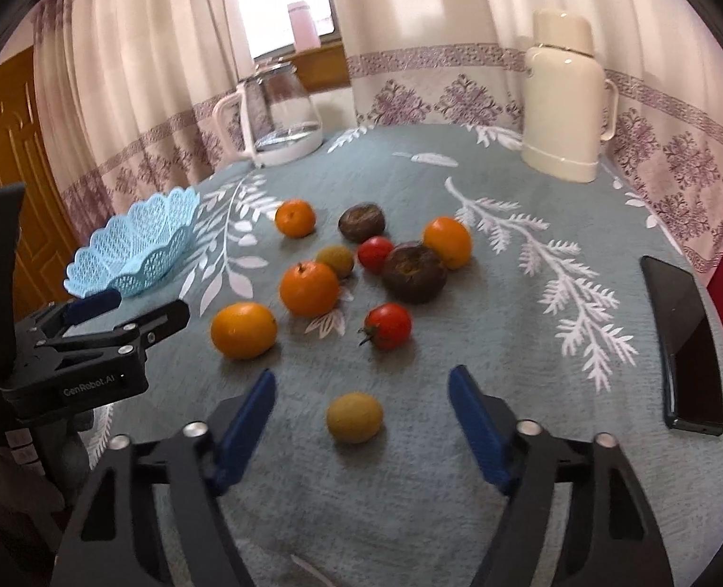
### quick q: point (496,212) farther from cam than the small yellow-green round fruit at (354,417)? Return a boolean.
true

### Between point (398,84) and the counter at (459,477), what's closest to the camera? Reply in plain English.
It's the counter at (459,477).

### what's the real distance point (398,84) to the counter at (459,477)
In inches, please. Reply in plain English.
Roughly 26.6in in a straight line.

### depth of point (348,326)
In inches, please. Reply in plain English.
Around 7.6in.

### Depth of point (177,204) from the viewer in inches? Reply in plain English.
Somewhere near 13.7in.

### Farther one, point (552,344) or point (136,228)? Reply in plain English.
Point (136,228), by depth.

